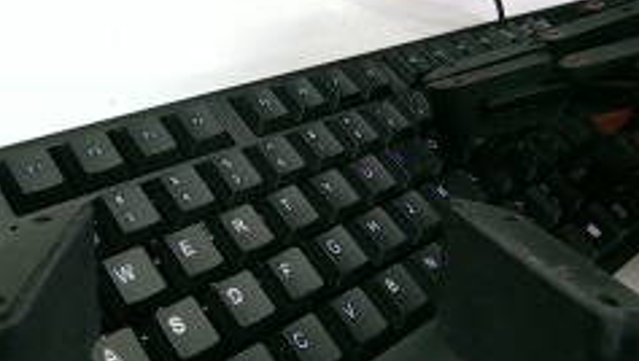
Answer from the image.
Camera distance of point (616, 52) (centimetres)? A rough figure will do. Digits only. 21
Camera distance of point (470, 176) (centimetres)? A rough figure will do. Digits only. 23
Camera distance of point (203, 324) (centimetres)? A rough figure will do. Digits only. 15
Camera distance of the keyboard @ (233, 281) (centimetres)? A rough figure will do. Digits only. 16
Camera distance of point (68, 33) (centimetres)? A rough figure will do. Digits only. 23
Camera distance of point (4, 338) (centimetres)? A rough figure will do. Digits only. 6
